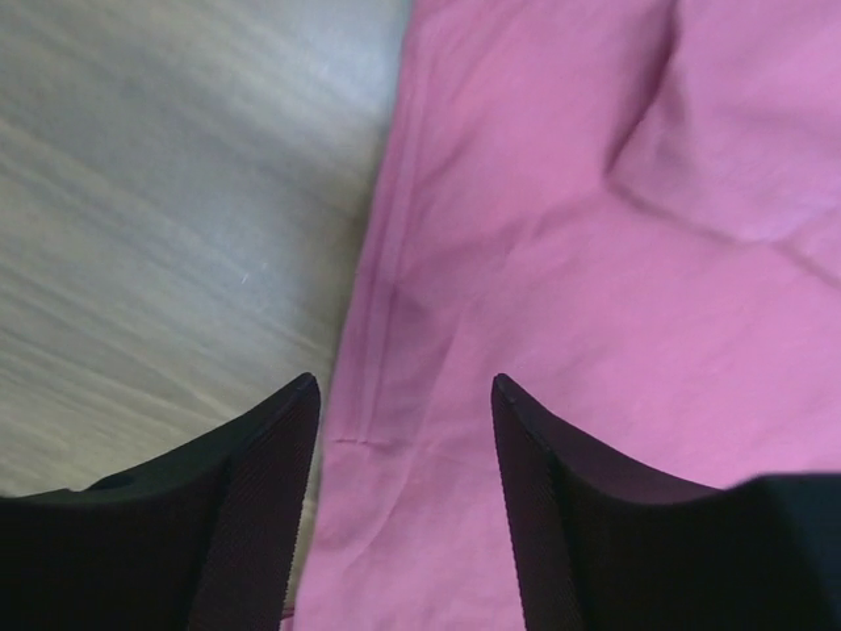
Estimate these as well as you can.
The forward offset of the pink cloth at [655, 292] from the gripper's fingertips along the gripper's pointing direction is 45 mm.
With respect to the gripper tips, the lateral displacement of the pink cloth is 90 mm to the right.
